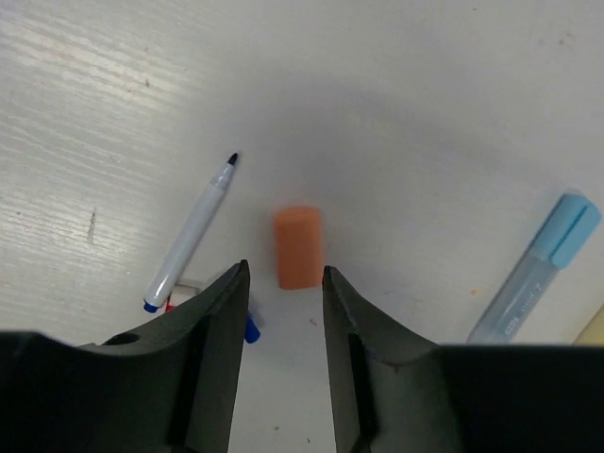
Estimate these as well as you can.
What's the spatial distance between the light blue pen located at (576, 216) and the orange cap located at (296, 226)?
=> Estimated: 17.5cm.
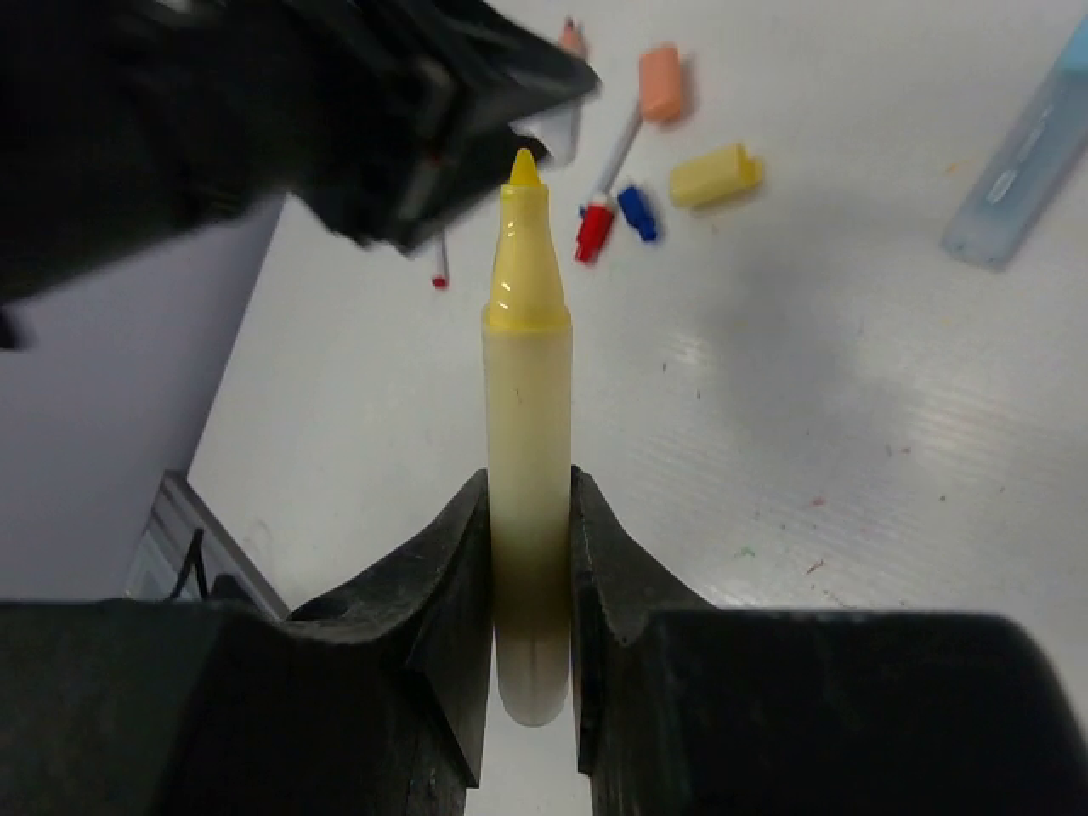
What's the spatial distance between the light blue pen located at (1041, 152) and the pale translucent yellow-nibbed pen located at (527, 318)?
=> Estimated: 25.2cm.
